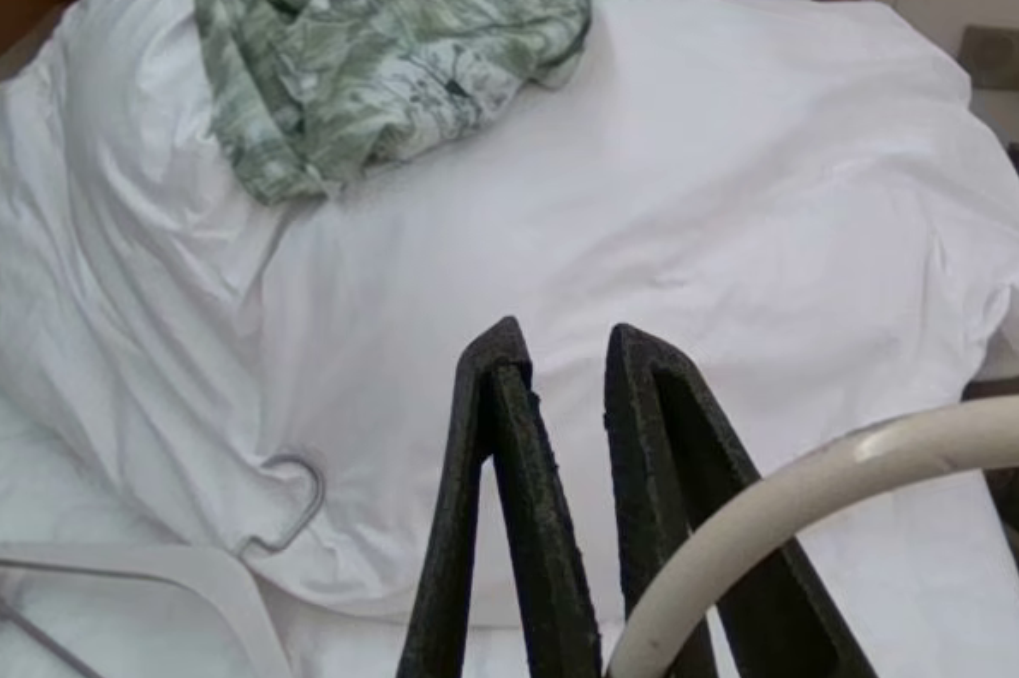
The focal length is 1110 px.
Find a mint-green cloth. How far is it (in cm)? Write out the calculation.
Pixel: (391, 7)
Edges: (194, 9), (583, 46)
Size in the image = √((583 - 194)² + (46 - 9)²) = 391 px
True size ≈ 30.8 cm
Depth = focal length · true size / size in the image = 1110 · 30.8 / 391 = 87.4 cm
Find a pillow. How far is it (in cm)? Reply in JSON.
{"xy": [596, 228], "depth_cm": 86.5}
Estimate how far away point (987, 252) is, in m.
1.01
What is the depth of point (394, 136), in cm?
81.6
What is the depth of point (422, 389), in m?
0.85
